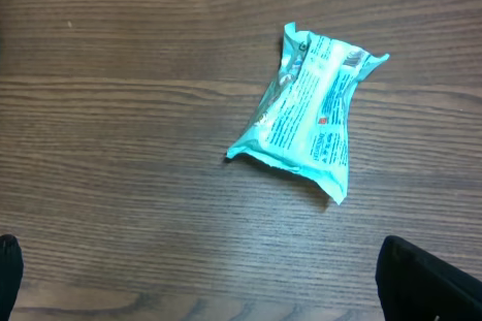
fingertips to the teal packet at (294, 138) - 5.7 inches
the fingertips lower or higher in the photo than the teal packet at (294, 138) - lower
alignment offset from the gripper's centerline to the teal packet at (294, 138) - 2.6 inches right and 1.0 inches down
